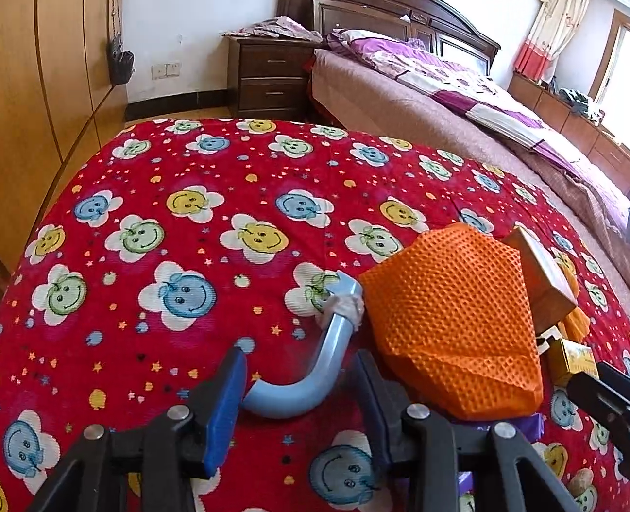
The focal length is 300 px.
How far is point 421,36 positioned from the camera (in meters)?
1.66

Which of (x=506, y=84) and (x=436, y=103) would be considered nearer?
(x=436, y=103)

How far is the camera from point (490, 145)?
769 millimetres

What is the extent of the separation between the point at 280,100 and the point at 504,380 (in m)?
1.70

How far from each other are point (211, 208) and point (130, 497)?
0.17m

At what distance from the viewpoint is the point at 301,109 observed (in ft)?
5.20

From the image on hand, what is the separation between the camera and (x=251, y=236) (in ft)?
0.56

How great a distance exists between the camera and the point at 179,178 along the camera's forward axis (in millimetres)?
200

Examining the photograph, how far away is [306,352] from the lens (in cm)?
12.8

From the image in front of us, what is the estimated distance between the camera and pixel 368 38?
4.190 feet

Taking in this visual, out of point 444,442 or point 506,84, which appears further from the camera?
point 506,84

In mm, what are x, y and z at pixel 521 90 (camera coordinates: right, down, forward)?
(2227, -1833, 2266)

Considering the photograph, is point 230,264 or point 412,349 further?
point 230,264

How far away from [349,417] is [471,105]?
117.4 centimetres

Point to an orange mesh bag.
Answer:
[453,322]

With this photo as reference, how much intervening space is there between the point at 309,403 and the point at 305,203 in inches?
5.29

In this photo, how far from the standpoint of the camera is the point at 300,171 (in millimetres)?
227

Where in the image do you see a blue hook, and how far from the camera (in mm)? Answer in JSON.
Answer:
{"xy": [308, 385], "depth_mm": 102}

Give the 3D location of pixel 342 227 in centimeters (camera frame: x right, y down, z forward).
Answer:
(1.7, -1.8, 18.9)
